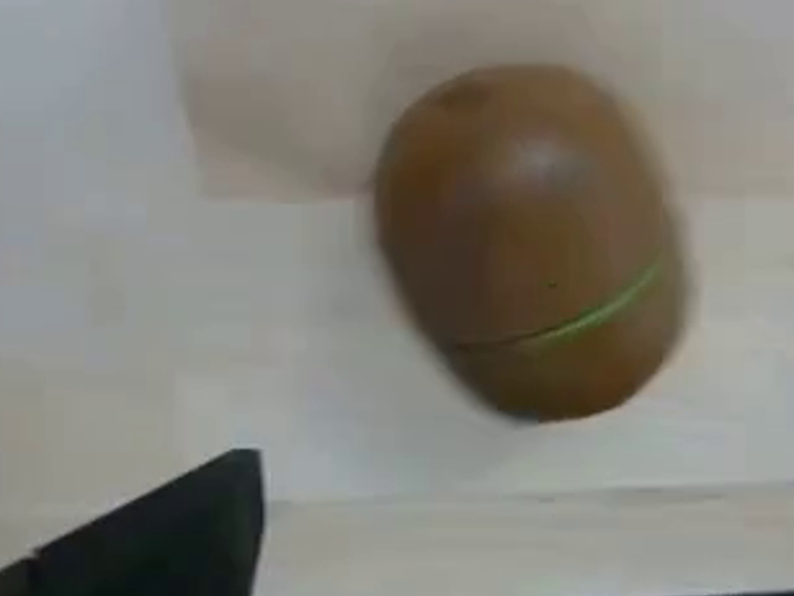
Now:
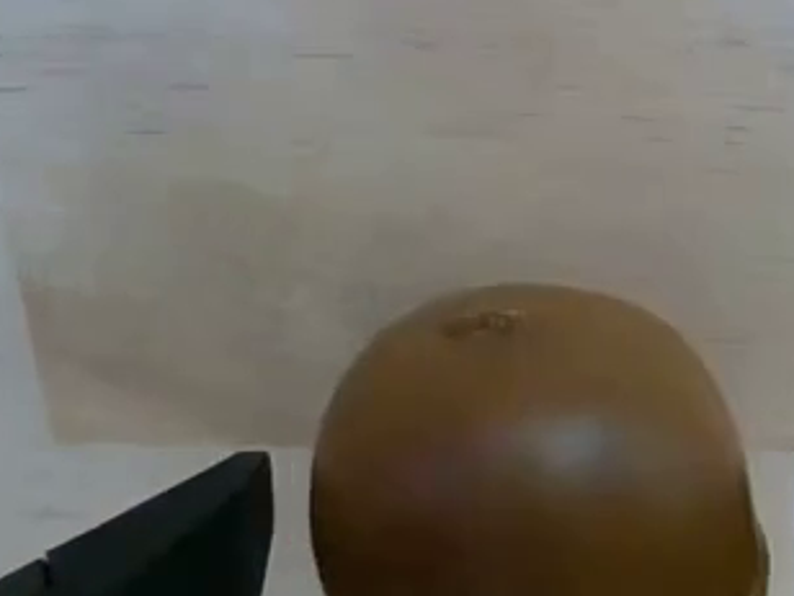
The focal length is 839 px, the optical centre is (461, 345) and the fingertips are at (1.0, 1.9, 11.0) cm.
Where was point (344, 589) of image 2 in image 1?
[396, 268]
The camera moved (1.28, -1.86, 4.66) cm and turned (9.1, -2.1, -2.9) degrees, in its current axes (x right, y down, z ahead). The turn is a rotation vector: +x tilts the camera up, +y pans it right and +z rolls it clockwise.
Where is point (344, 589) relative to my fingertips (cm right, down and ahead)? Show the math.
Same point in image 1: (396, 268)
Lens distortion: small
Without the rotation = (396, 268) rotated by (-9.1, 2.1, 2.9) degrees = (428, 399)
Shift in y = 399 - 589 = -190 px
Pixels from centre = 399 - 345 = 54 px
Depth = (focal length * move down - pixels from centre * move ahead) / shift = (839 * (-1.86) - 54 * 4.66) / (-190) = (-1560.54 - 251.64) / (-190) = -1812.18 / (-190) = 9.5 cm
Right of the camera = (x - centre x) * depth / focal length = (344 - 461) * 9.5 / 839 = -1.3 cm
Down from the camera = (y - centre y) * depth / focal length = (589 - 345) * 9.5 / 839 = 2.8 cm
Offset = (right, down, depth) - fingertips = (-1.3, 2.8, 9.5) - (1.0, 1.9, 11.0) = (-2.3, 0.9, -1.5) cm
Between the fingers? maybe
